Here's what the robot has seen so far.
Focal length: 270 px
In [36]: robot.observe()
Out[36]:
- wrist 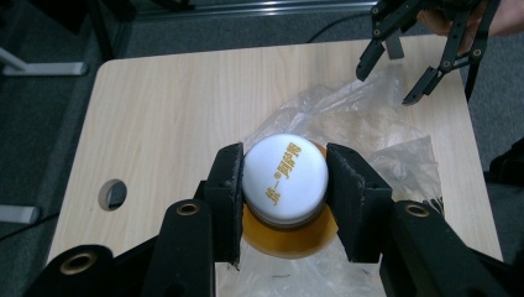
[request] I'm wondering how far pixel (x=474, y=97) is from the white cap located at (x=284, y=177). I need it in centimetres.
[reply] 120.4 centimetres
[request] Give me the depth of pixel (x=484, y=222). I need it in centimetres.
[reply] 32.0 centimetres
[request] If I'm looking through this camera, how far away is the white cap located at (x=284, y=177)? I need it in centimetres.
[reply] 8.8 centimetres
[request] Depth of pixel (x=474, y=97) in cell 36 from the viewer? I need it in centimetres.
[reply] 98.6 centimetres
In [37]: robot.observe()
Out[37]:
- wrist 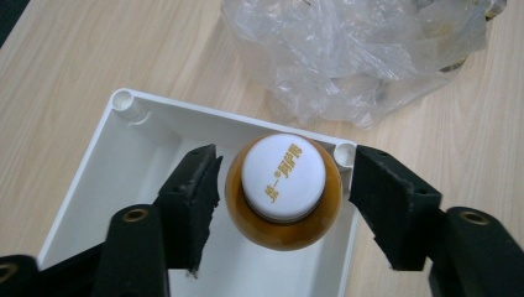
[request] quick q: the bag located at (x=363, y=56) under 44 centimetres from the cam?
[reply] Yes
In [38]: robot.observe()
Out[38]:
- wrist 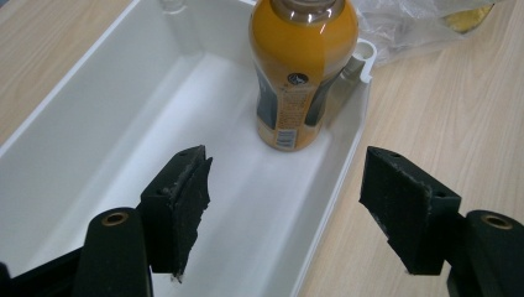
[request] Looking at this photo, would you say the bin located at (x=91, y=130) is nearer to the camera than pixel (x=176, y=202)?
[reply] No
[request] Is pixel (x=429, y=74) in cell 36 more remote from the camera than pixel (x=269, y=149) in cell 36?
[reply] Yes
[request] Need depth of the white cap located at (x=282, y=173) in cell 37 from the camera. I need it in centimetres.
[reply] 8.6 centimetres
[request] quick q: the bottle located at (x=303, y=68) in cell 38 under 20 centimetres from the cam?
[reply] Yes
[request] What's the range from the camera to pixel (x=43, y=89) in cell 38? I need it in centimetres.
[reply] 28.6 centimetres
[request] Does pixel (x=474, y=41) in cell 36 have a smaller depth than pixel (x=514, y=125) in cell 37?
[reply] Yes
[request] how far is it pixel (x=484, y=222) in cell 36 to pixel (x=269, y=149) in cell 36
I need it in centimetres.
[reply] 36.1 centimetres
